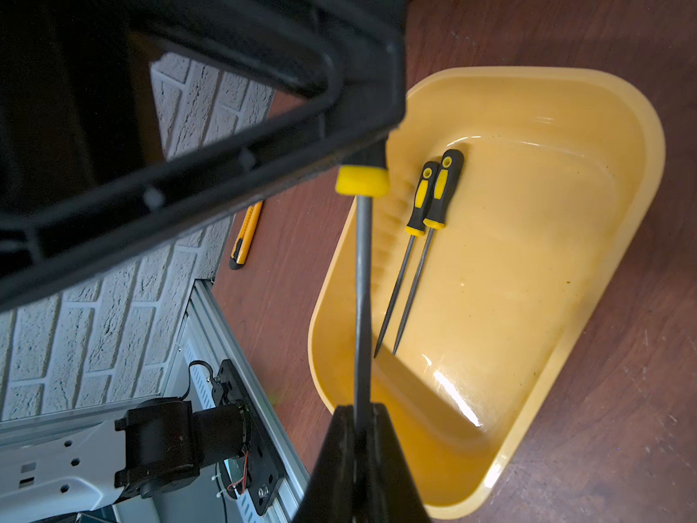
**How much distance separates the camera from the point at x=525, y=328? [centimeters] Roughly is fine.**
20

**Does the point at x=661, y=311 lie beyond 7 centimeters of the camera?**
yes

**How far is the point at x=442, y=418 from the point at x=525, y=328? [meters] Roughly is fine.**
0.09

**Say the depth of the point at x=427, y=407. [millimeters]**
237

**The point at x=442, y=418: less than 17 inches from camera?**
yes

